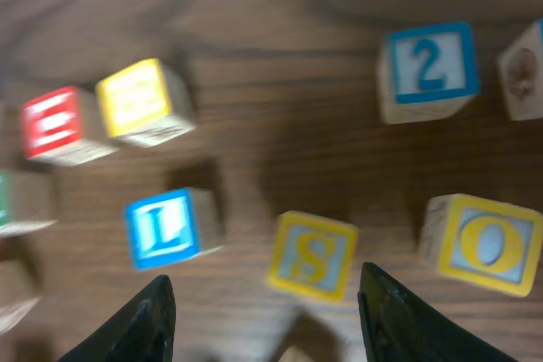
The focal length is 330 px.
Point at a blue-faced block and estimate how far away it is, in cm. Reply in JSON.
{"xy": [172, 219], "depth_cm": 14.3}
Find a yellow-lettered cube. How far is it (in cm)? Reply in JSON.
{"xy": [317, 239], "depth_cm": 12.8}
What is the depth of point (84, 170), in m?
0.192
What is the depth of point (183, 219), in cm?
14.2
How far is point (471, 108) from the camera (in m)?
0.147
